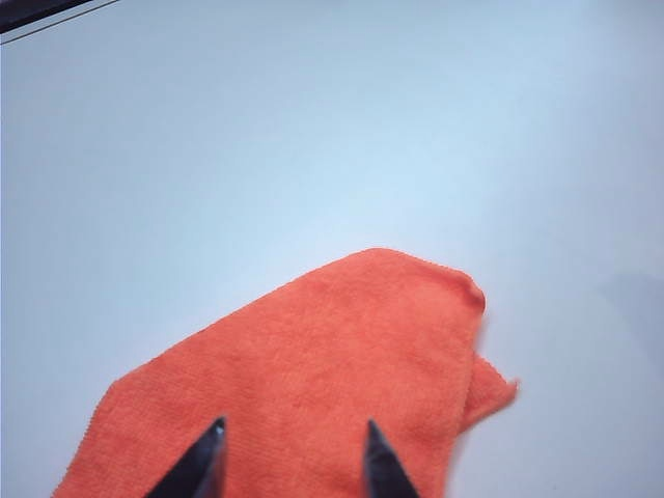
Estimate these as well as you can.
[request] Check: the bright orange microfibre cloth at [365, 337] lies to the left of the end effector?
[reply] No
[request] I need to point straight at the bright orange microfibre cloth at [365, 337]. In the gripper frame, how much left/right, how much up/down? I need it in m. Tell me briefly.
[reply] Move the gripper 0.020 meters right and 0.059 meters down.
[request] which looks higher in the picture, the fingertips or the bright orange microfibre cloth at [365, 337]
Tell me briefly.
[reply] The bright orange microfibre cloth at [365, 337] is higher in the picture.
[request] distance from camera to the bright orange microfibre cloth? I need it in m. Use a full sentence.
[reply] From the look of it, the bright orange microfibre cloth is 0.214 meters from the camera.
